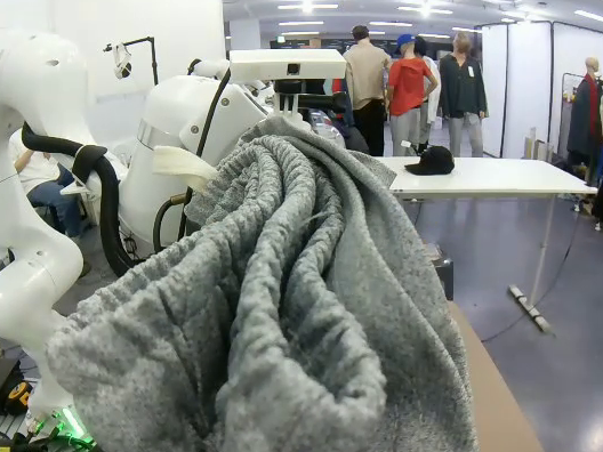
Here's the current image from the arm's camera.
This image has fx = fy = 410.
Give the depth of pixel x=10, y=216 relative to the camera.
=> Approx. 58 cm.
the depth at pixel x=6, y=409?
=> Approx. 71 cm.
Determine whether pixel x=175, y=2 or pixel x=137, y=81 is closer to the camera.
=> Pixel x=137, y=81.
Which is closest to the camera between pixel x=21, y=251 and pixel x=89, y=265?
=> Pixel x=21, y=251.
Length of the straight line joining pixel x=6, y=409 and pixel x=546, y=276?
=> Approx. 307 cm.
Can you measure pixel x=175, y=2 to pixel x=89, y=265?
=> Approx. 253 cm.
